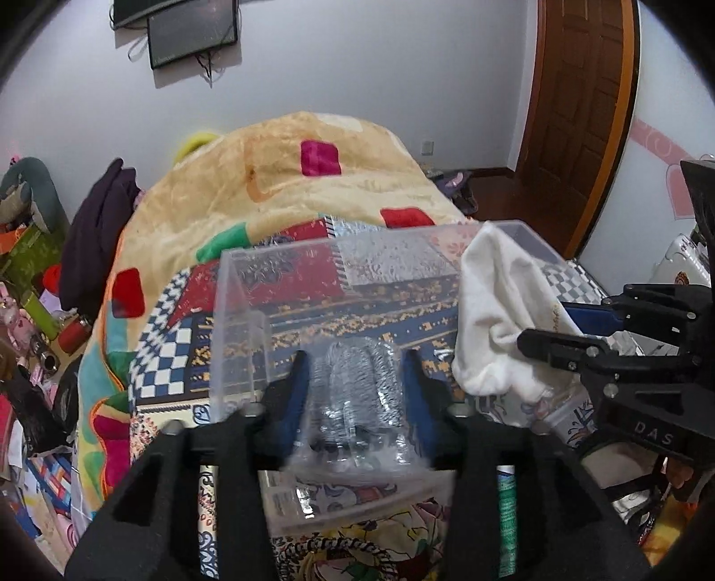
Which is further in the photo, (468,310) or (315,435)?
(468,310)

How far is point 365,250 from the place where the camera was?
195mm

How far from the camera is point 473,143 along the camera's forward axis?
1.608 meters

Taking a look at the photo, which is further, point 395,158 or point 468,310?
point 395,158

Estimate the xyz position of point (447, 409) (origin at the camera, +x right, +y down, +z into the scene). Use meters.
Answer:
(0.029, 0.039, 0.079)

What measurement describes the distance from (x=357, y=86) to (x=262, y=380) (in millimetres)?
1434

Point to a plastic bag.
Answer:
[352, 393]

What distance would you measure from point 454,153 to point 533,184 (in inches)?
27.43

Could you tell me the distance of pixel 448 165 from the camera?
1.676m

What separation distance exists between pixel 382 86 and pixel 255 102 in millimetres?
653

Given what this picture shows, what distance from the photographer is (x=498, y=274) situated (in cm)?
15.6

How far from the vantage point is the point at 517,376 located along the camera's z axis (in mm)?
139

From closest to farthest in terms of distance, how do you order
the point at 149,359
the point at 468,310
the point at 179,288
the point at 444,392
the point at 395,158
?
the point at 444,392
the point at 468,310
the point at 149,359
the point at 179,288
the point at 395,158

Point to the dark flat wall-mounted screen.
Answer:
(192,38)

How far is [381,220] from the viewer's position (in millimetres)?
451

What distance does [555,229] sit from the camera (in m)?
1.414

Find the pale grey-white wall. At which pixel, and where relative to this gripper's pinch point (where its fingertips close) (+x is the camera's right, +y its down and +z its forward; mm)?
[357, 67], offset (-3, -1131, 904)

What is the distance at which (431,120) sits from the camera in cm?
139.1

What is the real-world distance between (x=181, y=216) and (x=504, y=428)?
22.82 inches

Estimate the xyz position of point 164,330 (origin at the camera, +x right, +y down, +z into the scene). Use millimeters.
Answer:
(-201, 43, 232)

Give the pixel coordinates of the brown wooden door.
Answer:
(581, 111)
